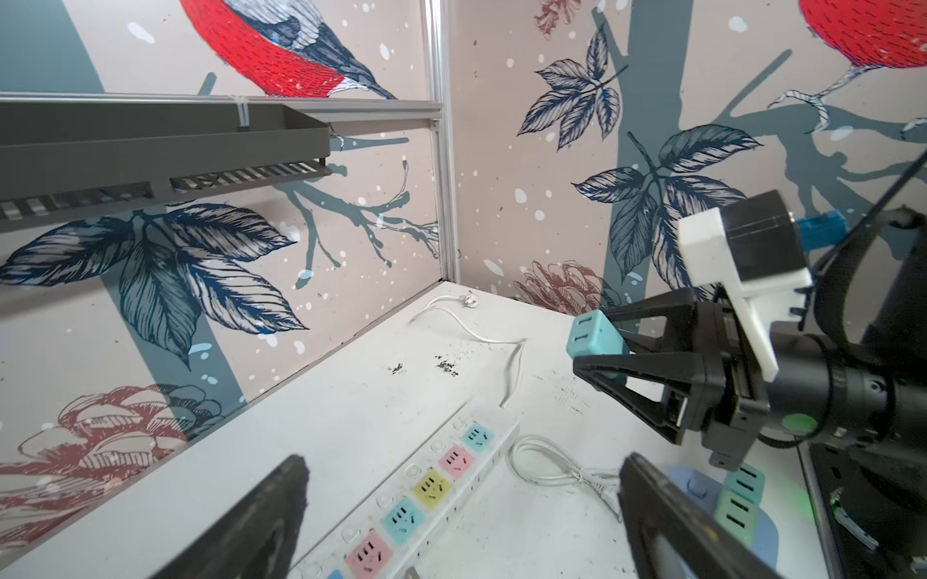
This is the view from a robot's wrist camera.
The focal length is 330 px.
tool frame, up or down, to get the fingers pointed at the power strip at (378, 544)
You'd move down.
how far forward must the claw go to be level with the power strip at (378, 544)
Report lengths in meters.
Around 0.119 m to go.
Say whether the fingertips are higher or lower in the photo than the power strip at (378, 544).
In the photo, the fingertips appear higher than the power strip at (378, 544).
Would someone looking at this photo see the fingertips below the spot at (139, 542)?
No.
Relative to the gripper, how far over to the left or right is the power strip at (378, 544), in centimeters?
8.0 cm left or so.
